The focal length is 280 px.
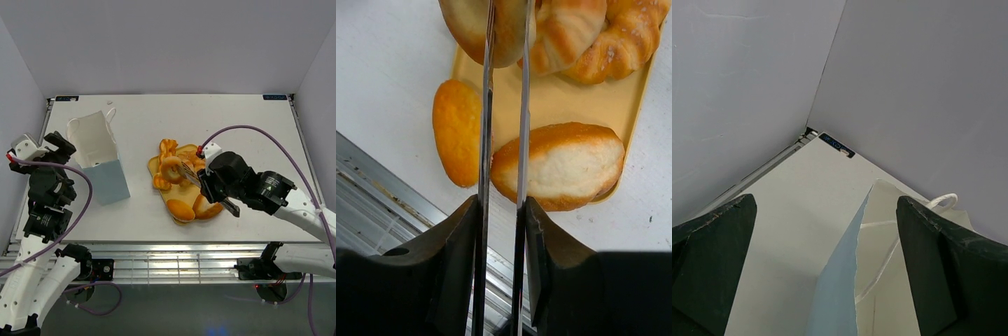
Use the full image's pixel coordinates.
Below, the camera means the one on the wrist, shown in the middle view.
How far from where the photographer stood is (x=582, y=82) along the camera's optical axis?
0.982 feet

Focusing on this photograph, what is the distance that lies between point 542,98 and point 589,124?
0.067m

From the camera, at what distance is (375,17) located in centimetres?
33.3

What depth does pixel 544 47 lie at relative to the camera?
10.44 inches

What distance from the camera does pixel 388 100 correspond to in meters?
0.341

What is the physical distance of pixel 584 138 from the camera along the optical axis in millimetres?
268

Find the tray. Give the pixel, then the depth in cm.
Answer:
(569,105), 32.3 cm

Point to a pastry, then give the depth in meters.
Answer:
(465,28), 0.190 meters

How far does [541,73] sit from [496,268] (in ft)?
0.811

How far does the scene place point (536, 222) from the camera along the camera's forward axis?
0.104 metres

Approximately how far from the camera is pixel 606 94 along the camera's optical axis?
319 mm

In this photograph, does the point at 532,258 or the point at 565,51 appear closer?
the point at 532,258

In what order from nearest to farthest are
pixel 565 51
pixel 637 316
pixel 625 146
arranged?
pixel 637 316, pixel 565 51, pixel 625 146

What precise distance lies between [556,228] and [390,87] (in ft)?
1.024

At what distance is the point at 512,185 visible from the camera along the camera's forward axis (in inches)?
11.13

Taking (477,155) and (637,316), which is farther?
(477,155)

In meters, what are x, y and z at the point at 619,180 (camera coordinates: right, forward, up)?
(0.136, 0.317, -0.015)

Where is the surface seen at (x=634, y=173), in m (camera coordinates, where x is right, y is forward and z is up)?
(0.159, 0.327, -0.007)

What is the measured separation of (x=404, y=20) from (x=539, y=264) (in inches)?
13.90
